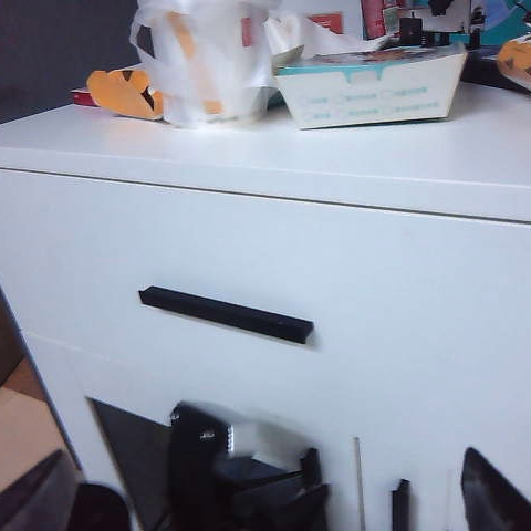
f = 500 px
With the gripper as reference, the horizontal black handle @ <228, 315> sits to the left.
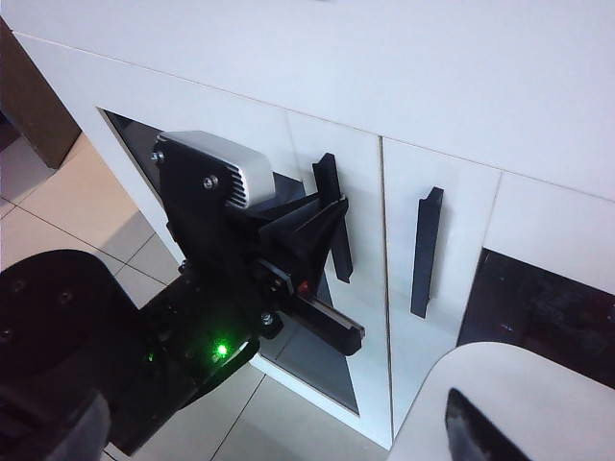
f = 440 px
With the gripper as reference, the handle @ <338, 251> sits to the right.
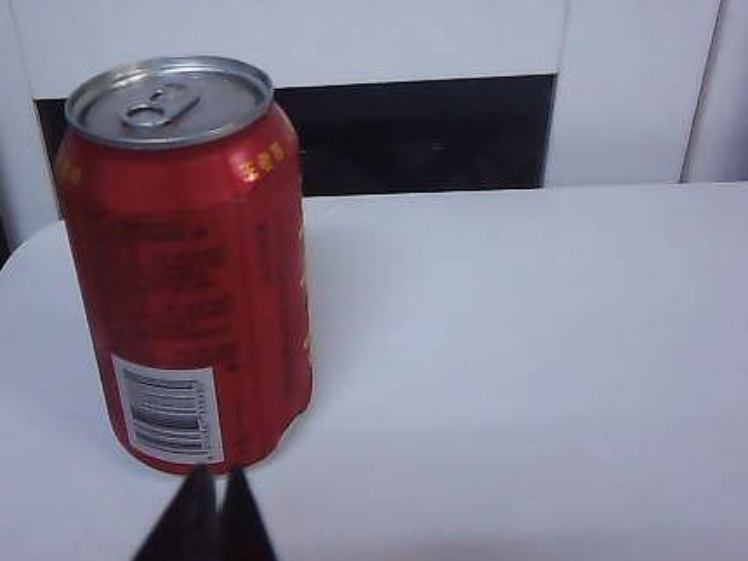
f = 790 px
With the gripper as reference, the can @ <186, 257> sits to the left.
